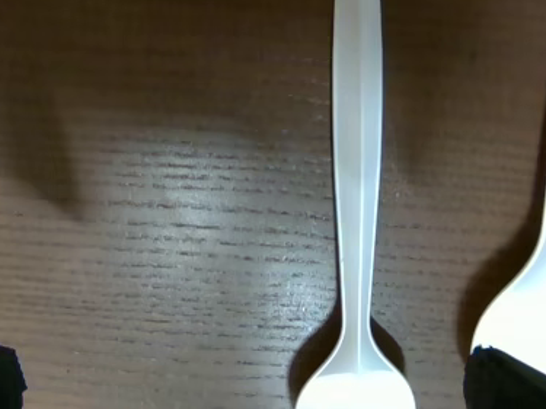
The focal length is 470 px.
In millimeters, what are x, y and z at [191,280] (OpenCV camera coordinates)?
(-23, 21, 133)

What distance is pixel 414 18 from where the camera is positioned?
4.22 inches

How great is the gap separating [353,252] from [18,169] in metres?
0.090

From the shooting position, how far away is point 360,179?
0.122m

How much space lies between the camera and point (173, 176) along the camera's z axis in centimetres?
11.9

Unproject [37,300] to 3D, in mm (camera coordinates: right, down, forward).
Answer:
(-69, 28, 133)

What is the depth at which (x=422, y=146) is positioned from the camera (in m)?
0.120

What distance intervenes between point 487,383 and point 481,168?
0.185 feet

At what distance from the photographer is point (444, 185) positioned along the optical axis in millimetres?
125

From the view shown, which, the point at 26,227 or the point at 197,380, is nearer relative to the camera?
the point at 26,227

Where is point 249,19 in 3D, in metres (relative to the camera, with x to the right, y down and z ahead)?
(-0.005, -0.041, 0.105)

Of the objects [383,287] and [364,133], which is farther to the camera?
[383,287]

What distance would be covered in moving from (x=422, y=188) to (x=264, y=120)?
45mm

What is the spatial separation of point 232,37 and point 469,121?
0.061 metres

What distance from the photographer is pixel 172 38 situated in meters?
0.105

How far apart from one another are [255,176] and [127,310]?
0.056m

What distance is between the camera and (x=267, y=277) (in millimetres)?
134

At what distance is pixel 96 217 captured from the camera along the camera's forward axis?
123 mm

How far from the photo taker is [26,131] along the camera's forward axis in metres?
0.112

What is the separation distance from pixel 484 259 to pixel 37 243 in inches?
4.87

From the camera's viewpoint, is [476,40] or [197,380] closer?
[476,40]
